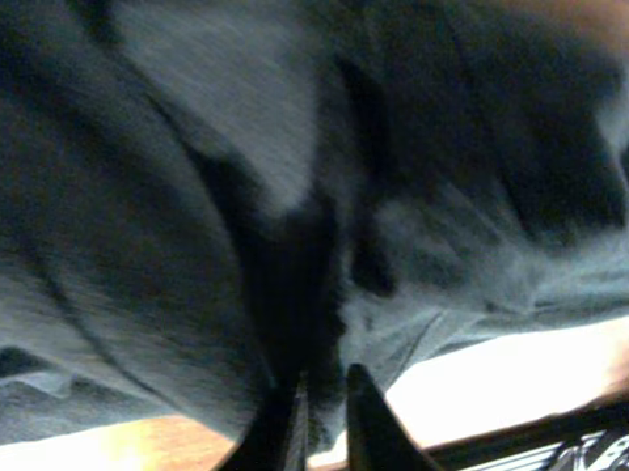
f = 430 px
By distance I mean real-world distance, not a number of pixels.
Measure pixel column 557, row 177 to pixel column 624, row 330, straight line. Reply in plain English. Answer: roughly 208 mm
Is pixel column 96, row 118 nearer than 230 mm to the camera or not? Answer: Yep
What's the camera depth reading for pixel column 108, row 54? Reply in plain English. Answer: 110 mm, roughly.
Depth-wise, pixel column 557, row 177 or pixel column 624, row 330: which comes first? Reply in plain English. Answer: Should be pixel column 557, row 177.
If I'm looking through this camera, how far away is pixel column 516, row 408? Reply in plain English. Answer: 326 mm from the camera.
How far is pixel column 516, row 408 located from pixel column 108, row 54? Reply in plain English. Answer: Close to 354 mm.
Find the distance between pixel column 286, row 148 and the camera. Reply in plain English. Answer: I'd estimate 133 mm.
